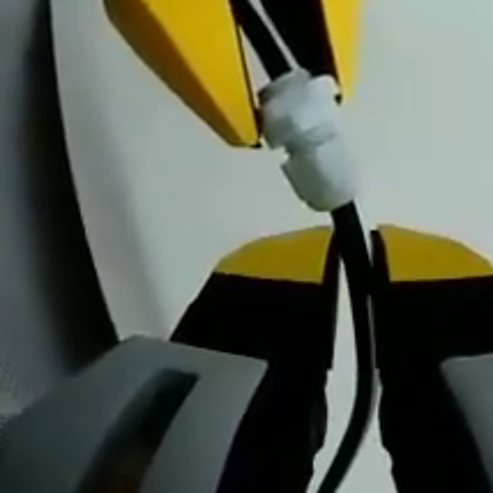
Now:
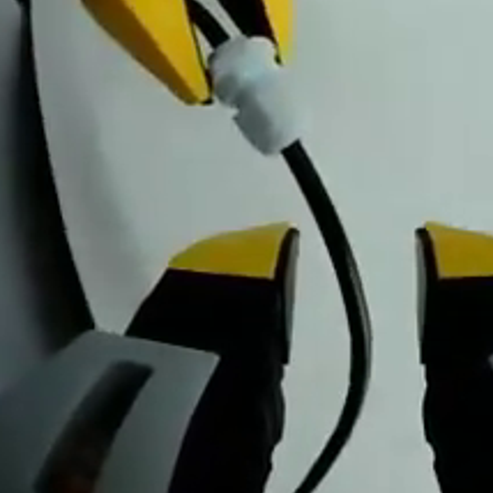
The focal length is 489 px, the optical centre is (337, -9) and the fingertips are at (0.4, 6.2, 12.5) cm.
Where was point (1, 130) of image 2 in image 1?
[16, 102]
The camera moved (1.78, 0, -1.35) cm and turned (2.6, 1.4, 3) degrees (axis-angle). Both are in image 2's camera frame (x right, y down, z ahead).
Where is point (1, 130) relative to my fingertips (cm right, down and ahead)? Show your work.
Match in image 1: (16, 102)
Lens distortion: too large to triangulate
Depth by eye: about 25.4 cm
Right of the camera: about -21.9 cm
Down from the camera: about 9.0 cm
Offset = (right, down, depth) - fingertips = (-21.9, 9.0, 25.4) - (0.4, 6.2, 12.5) = (-22.3, 2.8, 12.9) cm
Would the fingertips close on that exact spot? no
